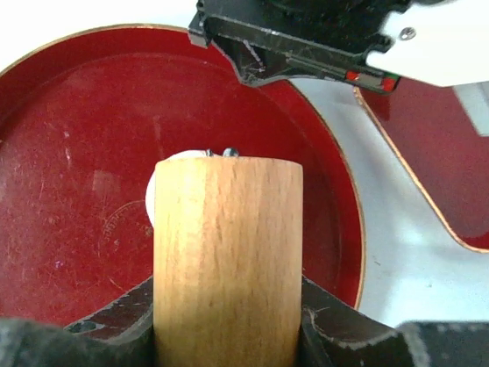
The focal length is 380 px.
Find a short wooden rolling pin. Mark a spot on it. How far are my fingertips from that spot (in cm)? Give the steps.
Where the fingertips would meet: at (227, 255), depth ≈ 14.9 cm
Short wooden rolling pin: at (230, 199), depth ≈ 7.4 cm
Forward = object depth − fingertip depth = 7.4 − 14.9 = -7.5 cm
Right of the fingertips ≈ 0.1 cm
Down from the fingertips ≈ -2.0 cm
Straight-line distance = √(forward² + right² + down²) = √((-7.5)² + 0.1² + (-2.0)²) = 7.8 cm
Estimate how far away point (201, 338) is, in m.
0.075
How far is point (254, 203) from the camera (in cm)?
7.5
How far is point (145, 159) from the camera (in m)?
0.271
